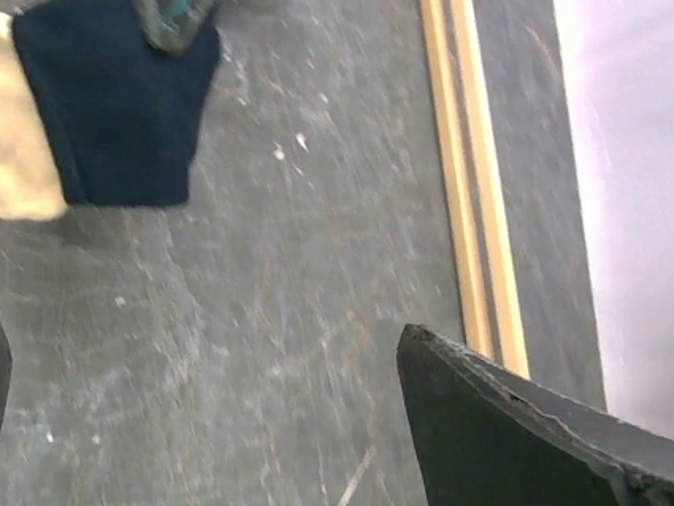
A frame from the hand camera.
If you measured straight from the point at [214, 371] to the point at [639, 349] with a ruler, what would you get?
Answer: I get 45 cm.
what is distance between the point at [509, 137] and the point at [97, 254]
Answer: About 43 cm, straight-line.
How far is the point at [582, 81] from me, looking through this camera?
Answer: 77 cm.
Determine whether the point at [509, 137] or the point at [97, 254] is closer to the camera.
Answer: the point at [97, 254]
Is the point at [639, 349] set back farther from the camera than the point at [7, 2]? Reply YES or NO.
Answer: YES.
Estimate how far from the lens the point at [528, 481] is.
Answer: Close to 9 cm.
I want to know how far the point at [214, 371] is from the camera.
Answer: I'd say 38 cm.
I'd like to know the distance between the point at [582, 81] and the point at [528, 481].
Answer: I get 74 cm.
